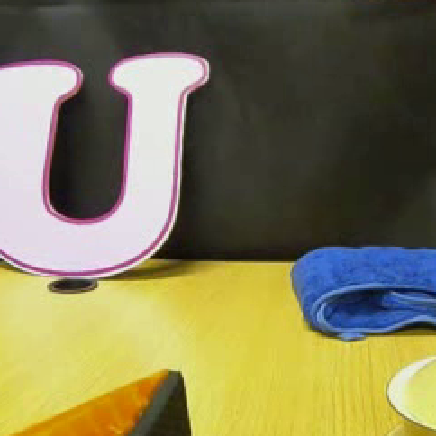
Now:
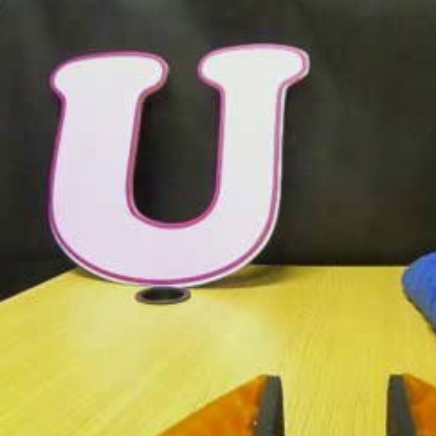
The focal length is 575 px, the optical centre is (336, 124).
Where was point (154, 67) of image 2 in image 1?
[69, 75]
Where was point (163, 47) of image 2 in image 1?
[78, 56]
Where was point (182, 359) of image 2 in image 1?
[81, 343]
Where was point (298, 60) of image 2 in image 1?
[199, 67]
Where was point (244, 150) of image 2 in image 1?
[148, 152]
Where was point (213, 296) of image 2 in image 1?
[118, 287]
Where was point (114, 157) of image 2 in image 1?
[32, 159]
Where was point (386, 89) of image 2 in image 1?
[279, 94]
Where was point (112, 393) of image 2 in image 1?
[6, 364]
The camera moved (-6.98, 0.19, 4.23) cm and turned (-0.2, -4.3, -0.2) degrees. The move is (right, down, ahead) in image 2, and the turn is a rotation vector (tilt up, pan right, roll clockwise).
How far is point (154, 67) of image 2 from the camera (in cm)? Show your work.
Same point in image 1: (69, 75)
Lens distortion: too large to triangulate
Depth by eye ~ 61.6 cm
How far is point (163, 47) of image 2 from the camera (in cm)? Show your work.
Same point in image 1: (78, 56)
Lens distortion: too large to triangulate
Depth by eye ~ 62.4 cm
